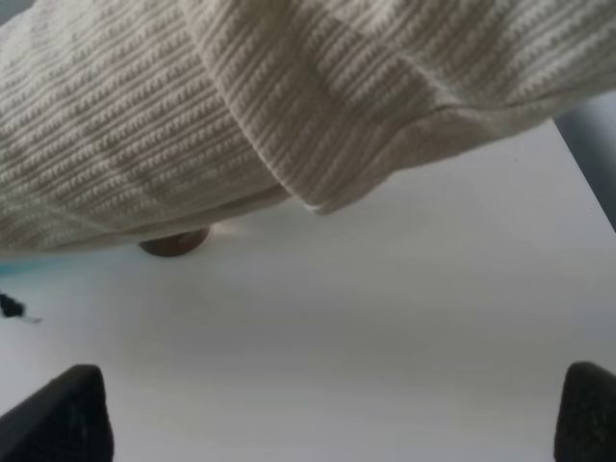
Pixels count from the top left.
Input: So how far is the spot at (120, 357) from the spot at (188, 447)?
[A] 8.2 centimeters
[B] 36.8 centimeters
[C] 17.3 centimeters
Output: [A]
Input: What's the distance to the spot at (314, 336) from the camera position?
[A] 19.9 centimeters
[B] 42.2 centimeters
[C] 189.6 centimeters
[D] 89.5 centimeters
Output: [B]
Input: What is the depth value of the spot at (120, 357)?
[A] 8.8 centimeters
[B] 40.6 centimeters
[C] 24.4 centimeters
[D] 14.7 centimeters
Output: [B]
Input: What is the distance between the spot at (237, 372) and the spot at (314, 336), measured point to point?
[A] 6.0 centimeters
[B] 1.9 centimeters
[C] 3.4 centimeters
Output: [A]
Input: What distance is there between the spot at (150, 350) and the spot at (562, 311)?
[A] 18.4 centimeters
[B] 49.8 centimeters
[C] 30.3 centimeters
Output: [C]
